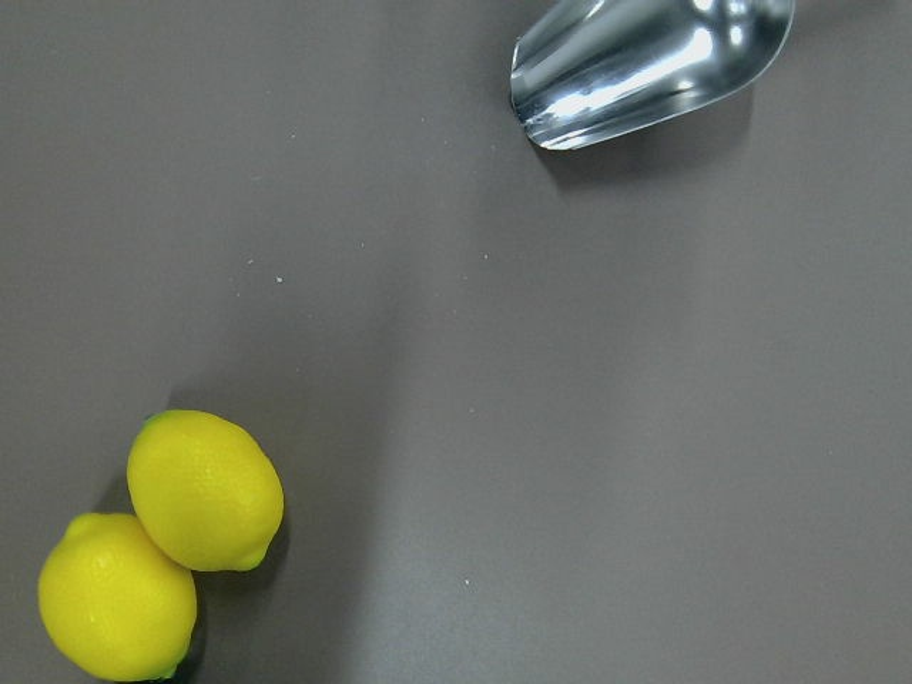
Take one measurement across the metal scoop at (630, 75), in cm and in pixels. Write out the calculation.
Physical size ≈ 13.1 cm
Edges: (510, 75), (760, 75)
Size in the image = 760 - 510 = 250 px
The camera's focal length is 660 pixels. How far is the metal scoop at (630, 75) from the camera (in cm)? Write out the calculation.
Depth = focal length * physical size / size in the image = 660 * 13.1 / 250 = 34.6 cm
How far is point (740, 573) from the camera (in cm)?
36.9
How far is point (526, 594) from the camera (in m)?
0.37
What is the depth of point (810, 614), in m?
0.37
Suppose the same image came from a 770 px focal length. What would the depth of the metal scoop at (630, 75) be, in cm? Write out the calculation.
Depth = focal length * physical size / size in the image = 770 * 13.1 / 250 = 40.3 cm
